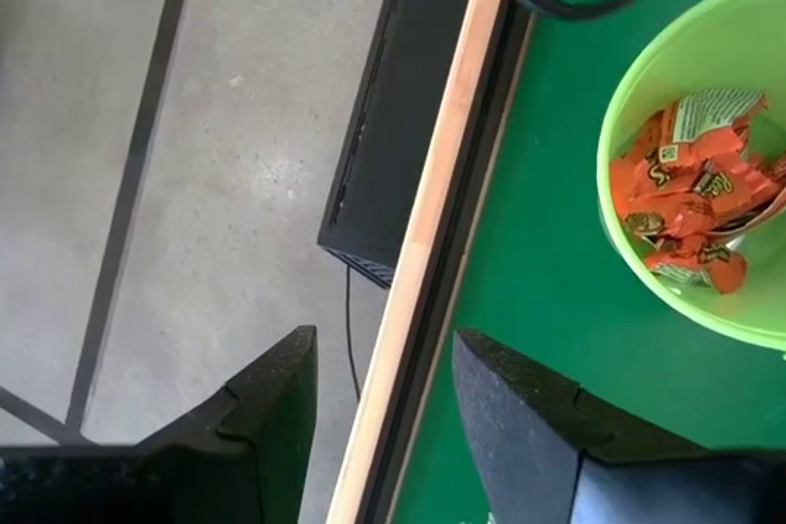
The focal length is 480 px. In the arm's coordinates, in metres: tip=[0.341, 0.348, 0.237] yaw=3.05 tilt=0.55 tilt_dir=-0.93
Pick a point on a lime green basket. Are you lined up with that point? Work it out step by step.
Lime green basket: at (736, 44)
Spot straight below the gripper: (491, 308)
Error right in the image ≈ 0.117 m
Error up in the image ≈ 0.123 m
Image right, in the arm's axes = (cos(yaw), sin(yaw)) = (cos(3.05), sin(3.05)) = (-0.996, 0.091)
Image up, in the arm's axes = (-sin(yaw), cos(yaw)) = (-0.091, -0.996)
Move = error right × image right + error up × image up = 0.117 × (-0.996, 0.091) + 0.123 × (-0.091, -0.996) = (-0.128, -0.112) m
Target = tip + move = (0.341, 0.348) + (-0.128, -0.112) = (0.213, 0.236) m
Distance to move = √((-0.128)² + (-0.112)²) = 0.170 m
Lined up (within 0.02 m)? 0.170 ≥ 0.02, so no
